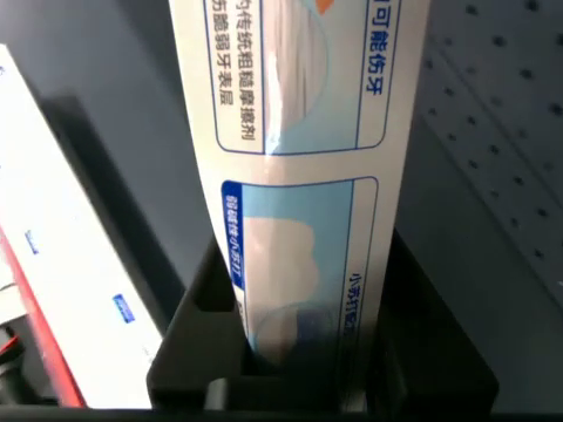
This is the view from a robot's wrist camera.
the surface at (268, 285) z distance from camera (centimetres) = 7.0
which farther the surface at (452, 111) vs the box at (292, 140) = surface at (452, 111)
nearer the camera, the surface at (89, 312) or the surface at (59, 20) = surface at (89, 312)
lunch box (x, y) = No lunch box visible
